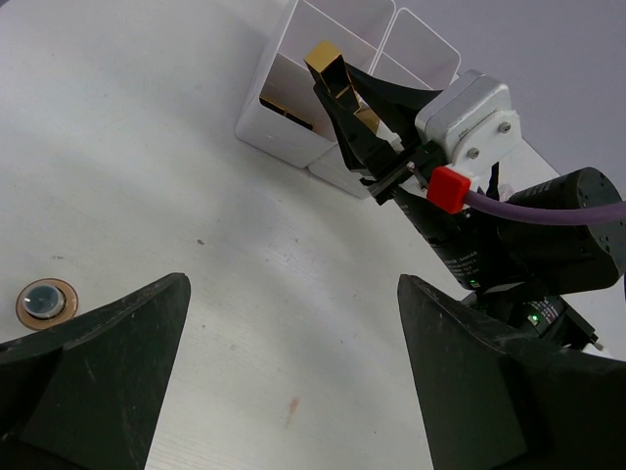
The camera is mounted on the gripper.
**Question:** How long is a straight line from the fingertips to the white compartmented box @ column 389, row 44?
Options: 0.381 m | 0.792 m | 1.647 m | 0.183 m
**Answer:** 0.381 m

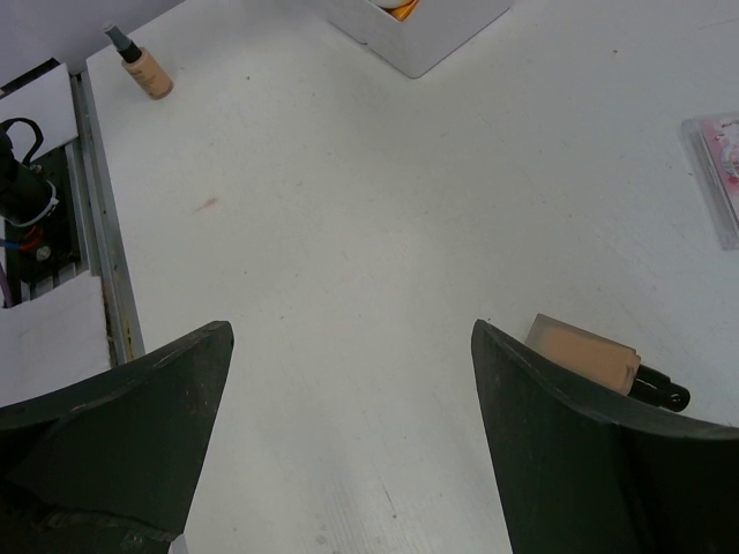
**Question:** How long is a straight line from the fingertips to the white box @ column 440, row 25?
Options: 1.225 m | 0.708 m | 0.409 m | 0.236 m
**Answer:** 0.409 m

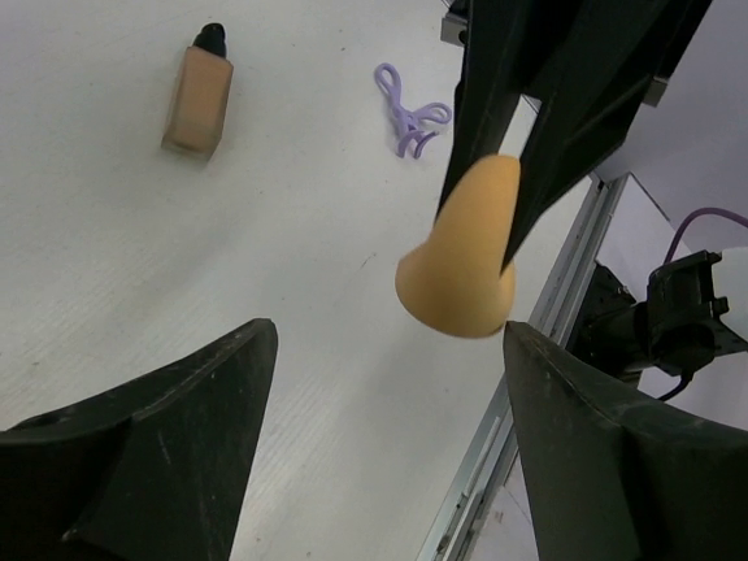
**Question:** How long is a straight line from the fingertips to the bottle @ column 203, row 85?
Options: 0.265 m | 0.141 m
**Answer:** 0.265 m

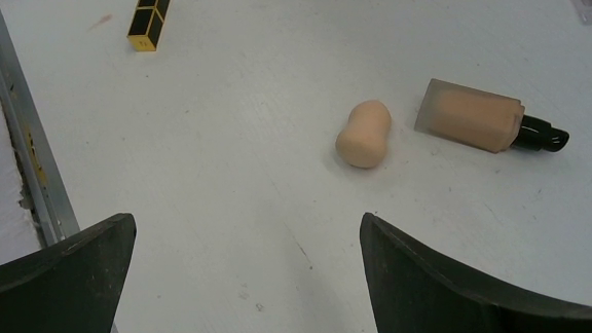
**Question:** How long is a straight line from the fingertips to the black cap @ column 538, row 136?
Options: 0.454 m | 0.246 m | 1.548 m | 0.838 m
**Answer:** 0.246 m

